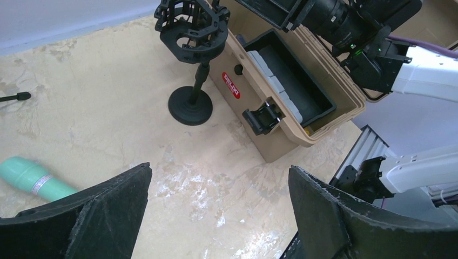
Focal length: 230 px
Camera's-eye view: which sideways move, left or right, would carry the gripper clear of the mint-green microphone @ <22, 174>? right
A box must be placed so both the mint-green microphone @ <22, 174> and the black clip @ <263, 118> are to its left in the image. Which one should it sit just beside, the mint-green microphone @ <22, 174> or the black clip @ <263, 118>? the black clip
